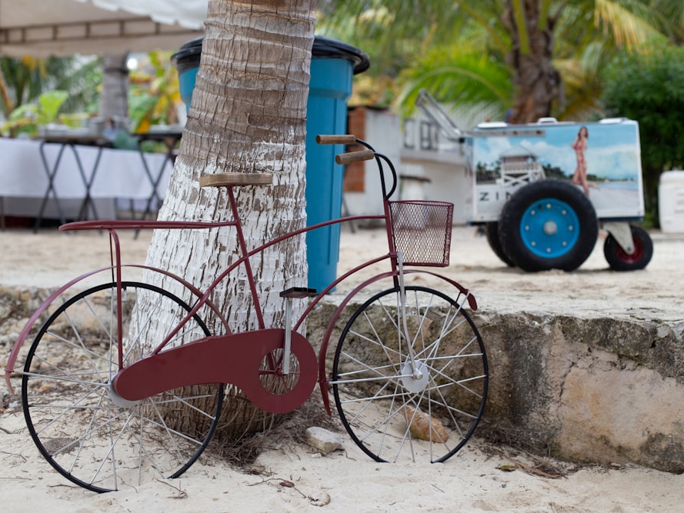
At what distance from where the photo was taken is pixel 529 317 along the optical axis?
9.49 feet

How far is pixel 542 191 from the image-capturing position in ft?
15.4

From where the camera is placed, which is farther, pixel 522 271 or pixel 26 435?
pixel 522 271

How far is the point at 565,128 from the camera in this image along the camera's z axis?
4785 millimetres

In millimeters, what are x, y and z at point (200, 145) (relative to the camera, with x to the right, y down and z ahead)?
(-499, -391, 2613)

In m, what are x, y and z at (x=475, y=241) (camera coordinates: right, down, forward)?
(1.53, -0.18, 8.37)

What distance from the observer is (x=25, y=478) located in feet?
7.67

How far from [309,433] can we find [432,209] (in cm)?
95

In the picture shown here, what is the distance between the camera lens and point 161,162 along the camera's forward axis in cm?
854

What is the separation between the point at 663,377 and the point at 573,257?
2146 millimetres

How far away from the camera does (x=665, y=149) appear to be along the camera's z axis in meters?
10.0

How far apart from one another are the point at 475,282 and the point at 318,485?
2.02 m

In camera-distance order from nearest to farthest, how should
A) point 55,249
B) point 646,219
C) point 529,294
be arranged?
point 529,294, point 55,249, point 646,219

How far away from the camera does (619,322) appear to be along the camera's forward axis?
2.74 metres

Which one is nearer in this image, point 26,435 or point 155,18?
point 26,435

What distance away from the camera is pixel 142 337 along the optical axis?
2.66 m

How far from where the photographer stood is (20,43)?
946 centimetres

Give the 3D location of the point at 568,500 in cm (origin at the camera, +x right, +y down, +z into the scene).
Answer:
(76, 82, 246)

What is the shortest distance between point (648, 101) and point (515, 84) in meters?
2.19

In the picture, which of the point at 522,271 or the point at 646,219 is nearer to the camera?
the point at 522,271

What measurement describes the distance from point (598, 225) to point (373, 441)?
2.60m

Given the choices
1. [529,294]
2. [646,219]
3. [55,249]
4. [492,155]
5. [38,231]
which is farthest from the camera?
[646,219]

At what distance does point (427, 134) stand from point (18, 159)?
6809mm
